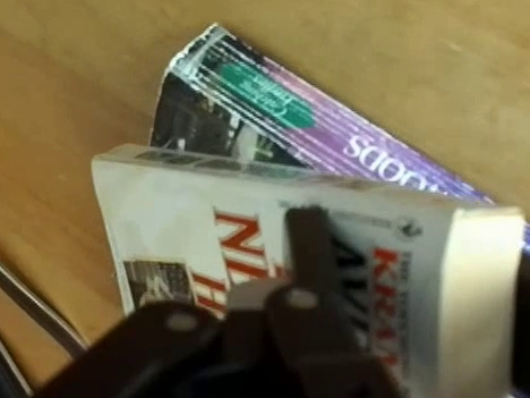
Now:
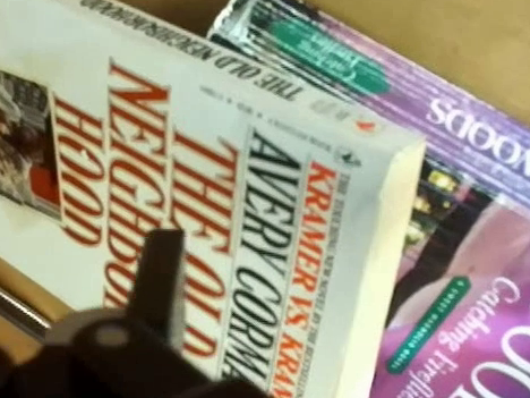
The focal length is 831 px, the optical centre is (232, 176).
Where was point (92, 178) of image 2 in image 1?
moved
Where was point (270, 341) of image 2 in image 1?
hidden
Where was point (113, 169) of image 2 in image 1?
moved
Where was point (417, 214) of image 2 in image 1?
hidden
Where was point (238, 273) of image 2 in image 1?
hidden
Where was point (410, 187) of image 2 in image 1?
moved
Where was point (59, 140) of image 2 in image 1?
moved
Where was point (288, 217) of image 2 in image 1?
moved
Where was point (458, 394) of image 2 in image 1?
out of view
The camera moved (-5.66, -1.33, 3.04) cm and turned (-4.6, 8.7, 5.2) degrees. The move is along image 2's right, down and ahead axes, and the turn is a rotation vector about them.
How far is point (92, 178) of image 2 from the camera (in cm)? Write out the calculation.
Match in image 1: it moved, so can't triangulate
Depth by eye: about 24.8 cm
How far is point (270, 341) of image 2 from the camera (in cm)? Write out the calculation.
Match in image 1: hidden, so can't triangulate
Depth by eye: about 23.4 cm
